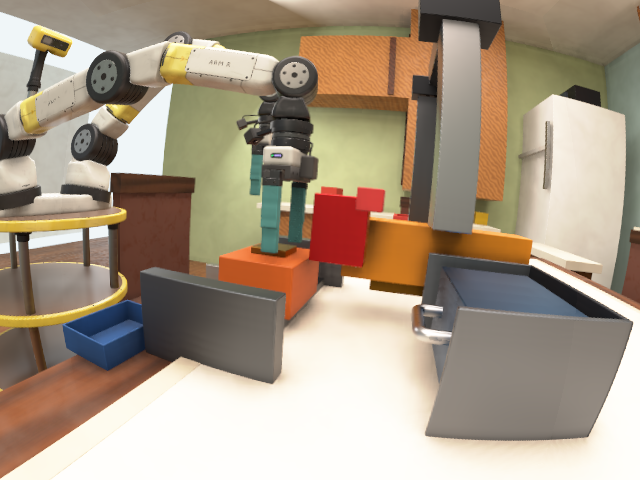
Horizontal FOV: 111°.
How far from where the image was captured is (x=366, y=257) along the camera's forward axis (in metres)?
0.54

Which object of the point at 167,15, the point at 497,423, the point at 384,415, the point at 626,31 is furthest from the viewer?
the point at 167,15

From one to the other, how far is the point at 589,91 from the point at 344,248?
11.302 ft

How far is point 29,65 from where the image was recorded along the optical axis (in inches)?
130.90

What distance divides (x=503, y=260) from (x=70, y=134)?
260.95 inches

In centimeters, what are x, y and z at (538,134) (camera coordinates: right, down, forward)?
(207.1, -100.0, 254.4)

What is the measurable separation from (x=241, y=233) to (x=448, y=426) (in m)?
3.78

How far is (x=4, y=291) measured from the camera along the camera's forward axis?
0.63m

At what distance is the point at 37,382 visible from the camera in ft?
0.80

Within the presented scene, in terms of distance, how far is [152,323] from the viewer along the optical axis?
358mm

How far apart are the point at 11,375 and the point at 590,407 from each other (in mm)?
1223

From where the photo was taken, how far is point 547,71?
109.35 inches

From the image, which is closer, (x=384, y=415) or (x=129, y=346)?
(x=384, y=415)

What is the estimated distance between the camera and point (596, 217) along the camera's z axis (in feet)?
7.19

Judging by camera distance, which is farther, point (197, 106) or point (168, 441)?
point (197, 106)

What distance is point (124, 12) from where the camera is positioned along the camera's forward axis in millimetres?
2702

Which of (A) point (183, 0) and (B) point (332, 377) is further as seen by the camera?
(A) point (183, 0)

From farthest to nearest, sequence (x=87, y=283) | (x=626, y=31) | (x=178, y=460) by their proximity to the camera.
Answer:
(x=626, y=31) > (x=87, y=283) > (x=178, y=460)

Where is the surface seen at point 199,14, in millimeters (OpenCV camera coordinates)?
(-1387, -2596, 3008)

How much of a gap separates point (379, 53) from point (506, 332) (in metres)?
3.17

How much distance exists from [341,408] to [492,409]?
0.14 meters

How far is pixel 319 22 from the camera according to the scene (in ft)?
10.62

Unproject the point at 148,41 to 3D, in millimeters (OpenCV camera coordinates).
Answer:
(-2391, -2768, 3590)
